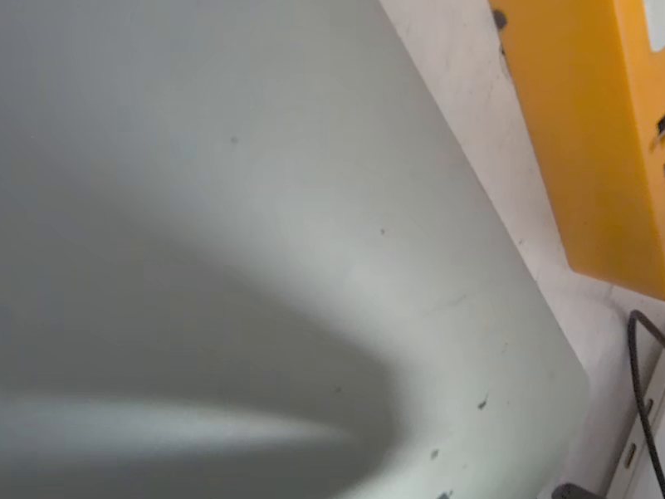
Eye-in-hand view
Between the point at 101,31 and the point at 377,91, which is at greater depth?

the point at 377,91

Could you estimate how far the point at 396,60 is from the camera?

95 millimetres

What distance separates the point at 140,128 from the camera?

75 millimetres

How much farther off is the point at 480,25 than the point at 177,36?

36 millimetres

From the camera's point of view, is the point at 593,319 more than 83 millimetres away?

yes

